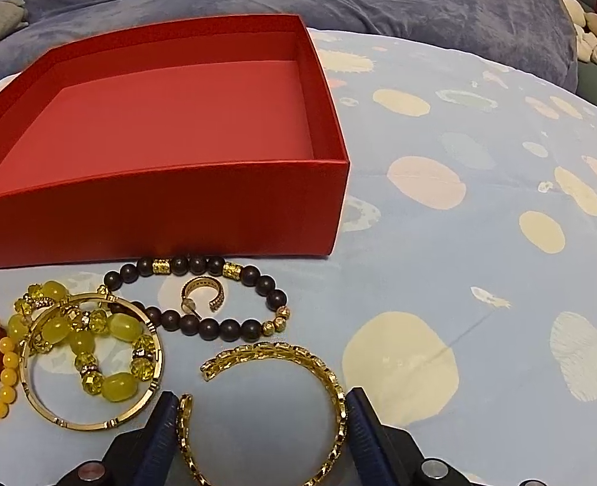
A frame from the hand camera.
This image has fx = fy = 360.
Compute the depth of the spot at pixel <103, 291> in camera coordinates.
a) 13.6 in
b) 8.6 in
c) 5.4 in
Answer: c
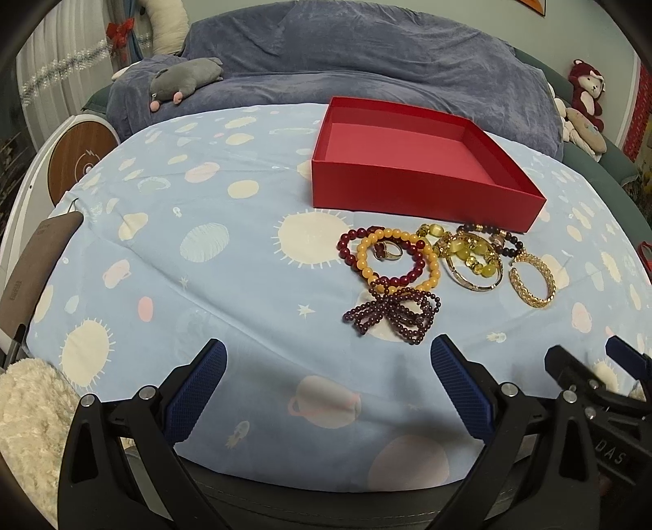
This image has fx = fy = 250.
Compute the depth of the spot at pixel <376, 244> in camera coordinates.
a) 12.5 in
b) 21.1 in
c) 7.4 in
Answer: c
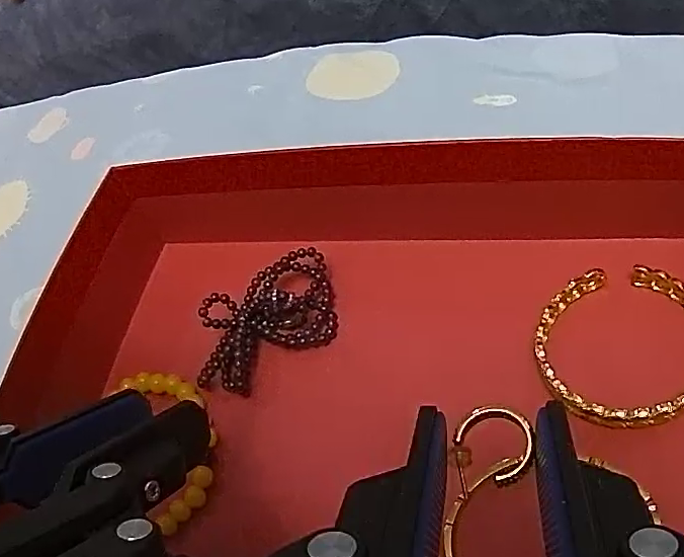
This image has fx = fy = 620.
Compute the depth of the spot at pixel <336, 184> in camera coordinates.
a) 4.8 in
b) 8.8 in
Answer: b
